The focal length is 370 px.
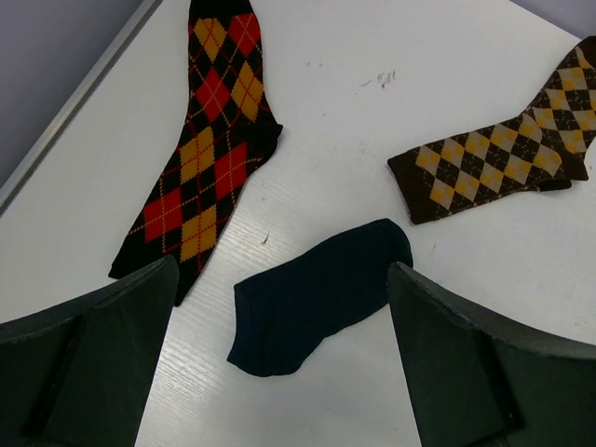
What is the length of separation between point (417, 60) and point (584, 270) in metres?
0.282

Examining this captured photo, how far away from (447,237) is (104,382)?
339mm

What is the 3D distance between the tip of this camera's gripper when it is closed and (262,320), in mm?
185

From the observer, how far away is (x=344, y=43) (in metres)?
0.394

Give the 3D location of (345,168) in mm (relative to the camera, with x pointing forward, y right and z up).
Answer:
(368, 49, 58)

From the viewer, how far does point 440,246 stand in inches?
14.27

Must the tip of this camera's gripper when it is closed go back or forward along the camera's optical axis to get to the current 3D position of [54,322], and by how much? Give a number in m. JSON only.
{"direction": "back", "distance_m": 0.068}

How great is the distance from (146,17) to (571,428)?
0.458 m

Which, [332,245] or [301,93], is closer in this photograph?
[332,245]

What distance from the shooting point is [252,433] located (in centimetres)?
31.5

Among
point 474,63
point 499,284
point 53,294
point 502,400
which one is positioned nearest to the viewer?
point 502,400

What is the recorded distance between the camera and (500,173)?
1.227ft

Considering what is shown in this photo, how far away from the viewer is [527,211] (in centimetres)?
37.8

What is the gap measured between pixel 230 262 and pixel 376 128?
202mm

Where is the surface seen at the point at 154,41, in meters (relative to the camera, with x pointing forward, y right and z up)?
(0.374, -0.148, 0.191)

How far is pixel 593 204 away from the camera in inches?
15.22

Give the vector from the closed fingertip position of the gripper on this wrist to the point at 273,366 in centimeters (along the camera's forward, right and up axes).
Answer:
(16.9, -1.5, -10.5)

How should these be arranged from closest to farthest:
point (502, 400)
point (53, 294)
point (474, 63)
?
point (502, 400) < point (53, 294) < point (474, 63)

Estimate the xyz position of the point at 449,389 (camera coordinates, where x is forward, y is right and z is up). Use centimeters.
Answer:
(9.0, 3.8, -4.1)

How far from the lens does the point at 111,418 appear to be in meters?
0.098

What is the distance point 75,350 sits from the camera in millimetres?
82

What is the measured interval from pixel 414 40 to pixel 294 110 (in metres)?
0.162

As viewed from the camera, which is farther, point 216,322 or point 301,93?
point 301,93

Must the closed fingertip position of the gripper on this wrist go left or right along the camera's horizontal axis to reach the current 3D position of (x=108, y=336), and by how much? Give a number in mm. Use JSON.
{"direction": "left", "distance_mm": 44}

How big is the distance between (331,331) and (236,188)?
16.0 centimetres

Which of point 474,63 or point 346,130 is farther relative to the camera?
point 474,63

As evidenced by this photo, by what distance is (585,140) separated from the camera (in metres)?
0.390
